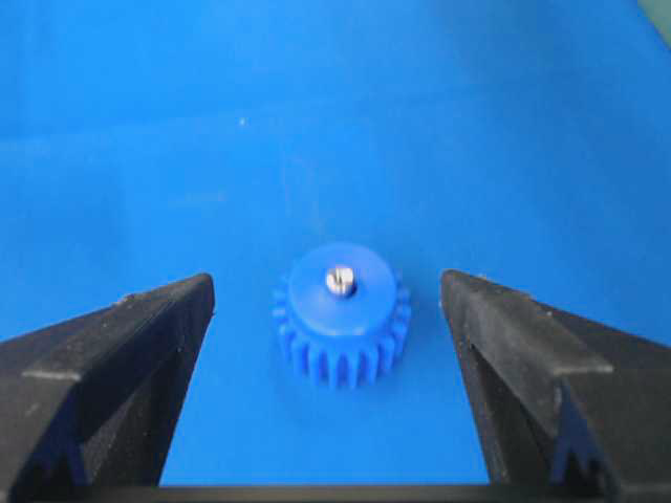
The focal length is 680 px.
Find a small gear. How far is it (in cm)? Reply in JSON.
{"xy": [341, 311], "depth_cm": 29.7}
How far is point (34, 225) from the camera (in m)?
0.377
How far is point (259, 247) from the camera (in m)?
0.367
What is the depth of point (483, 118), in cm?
41.9
